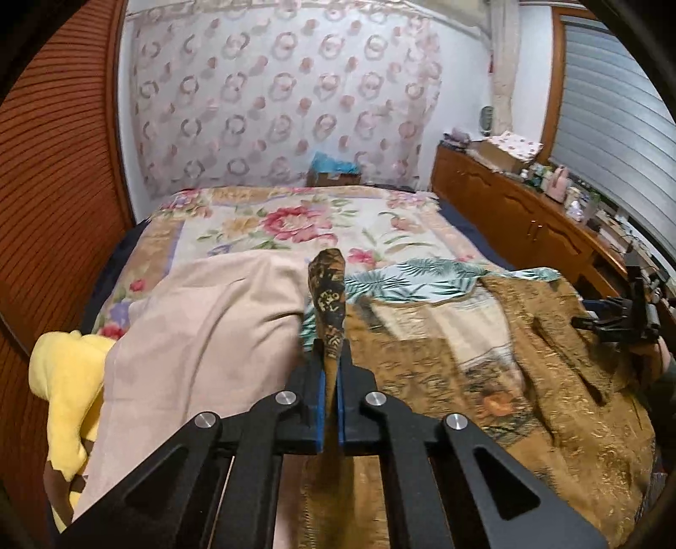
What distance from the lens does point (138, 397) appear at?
131 mm

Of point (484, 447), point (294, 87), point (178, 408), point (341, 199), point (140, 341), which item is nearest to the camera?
point (484, 447)

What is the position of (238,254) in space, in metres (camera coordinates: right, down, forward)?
(-0.079, -0.025, 0.216)

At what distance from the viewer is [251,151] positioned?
5.213ft

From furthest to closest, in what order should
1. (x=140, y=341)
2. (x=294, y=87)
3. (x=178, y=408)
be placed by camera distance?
1. (x=294, y=87)
2. (x=140, y=341)
3. (x=178, y=408)

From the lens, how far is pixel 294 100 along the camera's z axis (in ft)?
4.71

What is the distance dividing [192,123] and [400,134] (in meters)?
1.51

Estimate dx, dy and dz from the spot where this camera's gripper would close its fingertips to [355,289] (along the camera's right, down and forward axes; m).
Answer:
(0.027, -0.027, 0.147)

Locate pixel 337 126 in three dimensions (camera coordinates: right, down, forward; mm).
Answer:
(50, -1113, 1619)

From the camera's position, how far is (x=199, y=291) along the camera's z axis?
0.619ft

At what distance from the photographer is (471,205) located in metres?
1.61

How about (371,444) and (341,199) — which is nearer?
(371,444)

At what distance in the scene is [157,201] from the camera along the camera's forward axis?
159.5 centimetres

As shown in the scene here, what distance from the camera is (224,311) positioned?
0.18 meters

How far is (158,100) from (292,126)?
39.40 inches

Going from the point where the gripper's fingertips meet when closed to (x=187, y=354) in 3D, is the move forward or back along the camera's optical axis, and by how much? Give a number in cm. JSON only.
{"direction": "forward", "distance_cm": 2.5}

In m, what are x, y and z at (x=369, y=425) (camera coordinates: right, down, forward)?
(0.012, 0.043, 0.070)

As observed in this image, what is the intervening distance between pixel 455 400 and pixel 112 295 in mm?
706

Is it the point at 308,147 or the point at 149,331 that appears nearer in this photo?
the point at 149,331

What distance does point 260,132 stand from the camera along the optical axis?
1.52 meters

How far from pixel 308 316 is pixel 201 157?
1.82m

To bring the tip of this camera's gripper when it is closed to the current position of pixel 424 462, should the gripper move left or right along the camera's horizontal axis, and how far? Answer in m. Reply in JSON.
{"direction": "right", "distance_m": 0.023}

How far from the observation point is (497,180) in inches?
52.00

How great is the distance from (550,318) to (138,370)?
45.8 cm

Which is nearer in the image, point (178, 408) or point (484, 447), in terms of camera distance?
point (484, 447)

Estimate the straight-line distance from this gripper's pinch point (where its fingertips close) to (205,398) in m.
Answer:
0.09

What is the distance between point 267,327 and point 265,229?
779 mm
